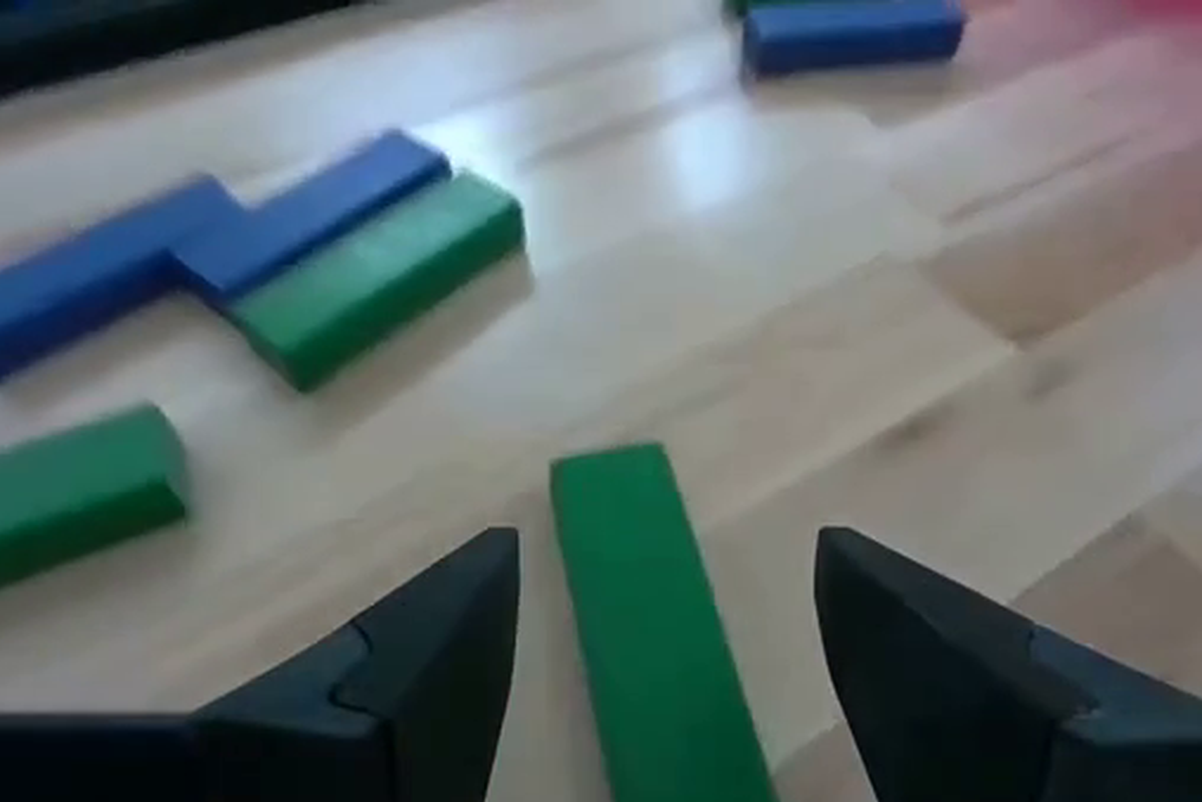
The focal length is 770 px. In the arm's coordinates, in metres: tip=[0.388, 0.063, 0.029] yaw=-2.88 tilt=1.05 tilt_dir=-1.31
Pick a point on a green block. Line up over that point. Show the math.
Green block: pixel (654, 651)
Where the gripper would land: (666, 650)
Error right in the picture ≈ -0.002 m
Error up in the picture ≈ 0.001 m
Picture right, in the arm's axes = (cos(yaw), sin(yaw)) = (cos(-2.88), sin(-2.88)) = (-0.966, -0.259)
Picture up, in the arm's axes = (-sin(yaw), cos(yaw)) = (0.259, -0.966)
Move = error right × picture right + error up × picture up = -0.002 × (-0.966, -0.259) + 0.001 × (0.259, -0.966) = (0.002, 0.000) m
New position = tip + move = (0.388, 0.063) + (0.002, 0.000) = (0.390, 0.063) m
Length of the move = √(0.002² + 0.000²) = 0.002 m
Lined up to begin with (within 0.02 m)? 0.002 < 0.02, so yes
